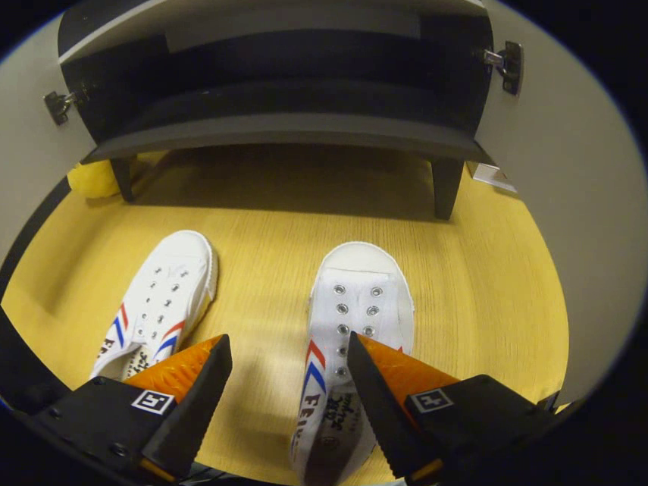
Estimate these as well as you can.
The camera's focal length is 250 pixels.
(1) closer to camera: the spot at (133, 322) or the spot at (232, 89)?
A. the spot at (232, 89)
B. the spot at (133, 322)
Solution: B. the spot at (133, 322)
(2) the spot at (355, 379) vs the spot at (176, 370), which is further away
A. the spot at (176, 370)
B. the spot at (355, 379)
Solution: B. the spot at (355, 379)
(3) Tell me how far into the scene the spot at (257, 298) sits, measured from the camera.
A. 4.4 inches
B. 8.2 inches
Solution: B. 8.2 inches
